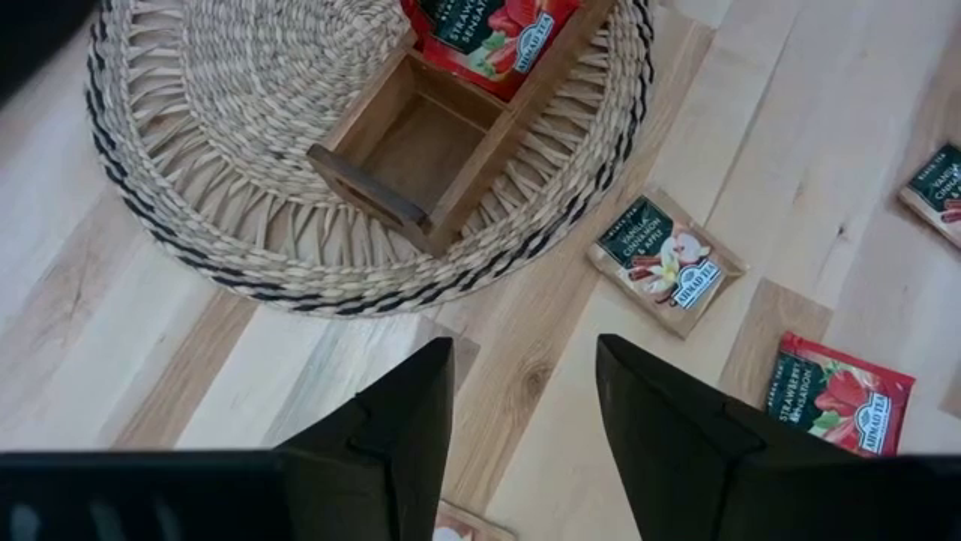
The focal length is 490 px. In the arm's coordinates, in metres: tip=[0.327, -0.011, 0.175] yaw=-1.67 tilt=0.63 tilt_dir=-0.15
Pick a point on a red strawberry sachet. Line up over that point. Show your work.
Red strawberry sachet: at (835, 395)
Spot straight below the gripper: (492, 393)
Offset right in the image ≈ 0.195 m
Offset up in the image ≈ -0.004 m
Image right, in the arm's axes = (cos(yaw), sin(yaw)) = (cos(-1.67), sin(-1.67)) = (-0.099, -0.995)
Image up, in the arm's axes = (-sin(yaw), cos(yaw)) = (0.995, -0.099)
Move = offset right * image right + offset up * image up = 0.195 * (-0.099, -0.995) + (-0.004) * (0.995, -0.099) = (-0.023, -0.194) m
Target = tip + move = (0.327, -0.011) + (-0.023, -0.194) = (0.304, -0.205) m
Length of the move = sqrt((-0.023)^2 + (-0.194)^2) = 0.195 m
Lined up already (within 0.02 m)? 0.195 >= 0.02, so no
